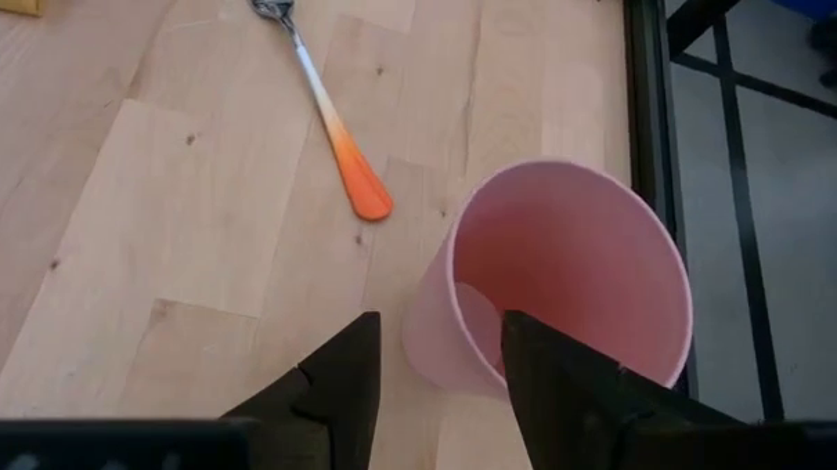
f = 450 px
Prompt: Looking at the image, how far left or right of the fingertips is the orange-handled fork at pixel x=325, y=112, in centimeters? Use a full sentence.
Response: Seen from the wrist camera, the orange-handled fork at pixel x=325, y=112 is offset from the fingertips by 5.0 centimeters to the left.

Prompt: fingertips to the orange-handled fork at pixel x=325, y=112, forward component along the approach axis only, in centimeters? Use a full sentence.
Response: The axial distance from the jaws to the orange-handled fork at pixel x=325, y=112 is 16.3 centimeters.

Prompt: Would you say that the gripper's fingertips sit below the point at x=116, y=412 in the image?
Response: No.

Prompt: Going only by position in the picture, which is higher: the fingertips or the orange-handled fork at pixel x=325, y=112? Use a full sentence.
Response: The orange-handled fork at pixel x=325, y=112 is higher in the picture.

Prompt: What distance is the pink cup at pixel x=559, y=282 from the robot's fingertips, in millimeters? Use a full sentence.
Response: Distance from the claw tips to the pink cup at pixel x=559, y=282 is estimated at 95 millimeters.

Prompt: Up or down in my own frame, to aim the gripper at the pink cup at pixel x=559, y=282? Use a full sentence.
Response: In the tool frame, the vertical direction toward the pink cup at pixel x=559, y=282 is down.

